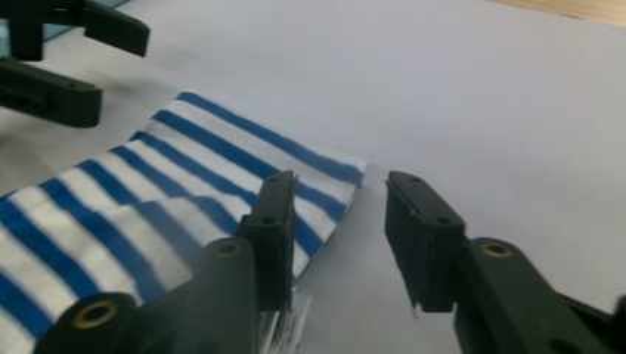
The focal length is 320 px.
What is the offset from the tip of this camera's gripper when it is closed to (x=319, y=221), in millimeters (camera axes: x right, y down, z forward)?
(-6, 13, 26)

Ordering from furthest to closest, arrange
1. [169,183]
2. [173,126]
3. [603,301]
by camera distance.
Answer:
1. [173,126]
2. [169,183]
3. [603,301]

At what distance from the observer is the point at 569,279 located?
0.124m

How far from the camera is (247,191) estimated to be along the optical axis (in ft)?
0.524

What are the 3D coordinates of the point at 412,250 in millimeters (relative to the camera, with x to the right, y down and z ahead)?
(25, 18, 80)

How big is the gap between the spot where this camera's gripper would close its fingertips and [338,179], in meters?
0.043

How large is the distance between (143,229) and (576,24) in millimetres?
302

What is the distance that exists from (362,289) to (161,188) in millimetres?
110

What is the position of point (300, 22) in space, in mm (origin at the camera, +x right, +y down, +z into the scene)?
(-10, -132, 274)

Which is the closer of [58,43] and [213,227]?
[213,227]

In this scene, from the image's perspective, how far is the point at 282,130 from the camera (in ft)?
0.642

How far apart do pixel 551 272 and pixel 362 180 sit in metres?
0.087

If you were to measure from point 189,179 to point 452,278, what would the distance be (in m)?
0.138

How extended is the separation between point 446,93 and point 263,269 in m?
0.170

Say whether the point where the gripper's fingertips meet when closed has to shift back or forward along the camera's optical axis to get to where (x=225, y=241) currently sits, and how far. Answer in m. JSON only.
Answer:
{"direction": "back", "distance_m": 0.041}

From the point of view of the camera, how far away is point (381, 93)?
0.668 ft

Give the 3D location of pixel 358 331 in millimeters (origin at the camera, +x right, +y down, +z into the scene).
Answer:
(18, 60, 124)

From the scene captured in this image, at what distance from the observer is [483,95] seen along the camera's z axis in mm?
191

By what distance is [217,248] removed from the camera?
2.73 inches

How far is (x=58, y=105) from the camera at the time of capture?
150 mm

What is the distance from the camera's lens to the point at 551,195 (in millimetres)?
146

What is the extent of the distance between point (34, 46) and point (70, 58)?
0.302ft

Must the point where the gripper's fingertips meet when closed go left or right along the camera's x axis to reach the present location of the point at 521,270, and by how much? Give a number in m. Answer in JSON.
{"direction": "right", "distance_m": 0.031}

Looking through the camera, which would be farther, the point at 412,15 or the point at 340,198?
the point at 412,15

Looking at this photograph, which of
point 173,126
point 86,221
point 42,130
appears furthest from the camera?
point 42,130

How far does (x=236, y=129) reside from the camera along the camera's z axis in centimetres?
18.3

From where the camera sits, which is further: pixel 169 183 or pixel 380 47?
pixel 380 47
